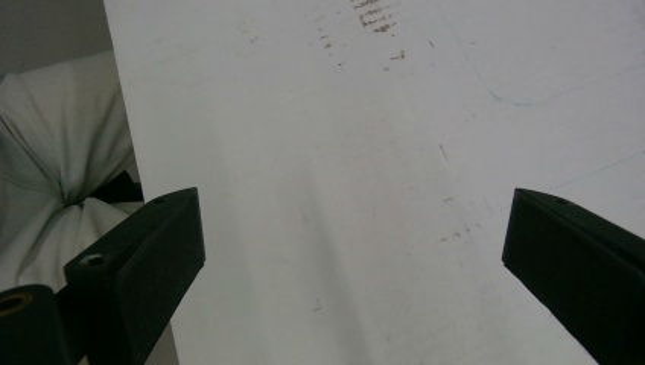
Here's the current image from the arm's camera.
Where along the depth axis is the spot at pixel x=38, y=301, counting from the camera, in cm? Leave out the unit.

5.5

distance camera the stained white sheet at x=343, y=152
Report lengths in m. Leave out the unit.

0.268

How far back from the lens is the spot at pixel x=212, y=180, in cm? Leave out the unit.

26.0

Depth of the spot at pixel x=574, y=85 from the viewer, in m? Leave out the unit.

0.290

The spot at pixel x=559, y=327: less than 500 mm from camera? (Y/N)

Y

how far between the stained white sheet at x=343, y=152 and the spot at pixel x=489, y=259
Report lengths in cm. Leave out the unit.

13.6

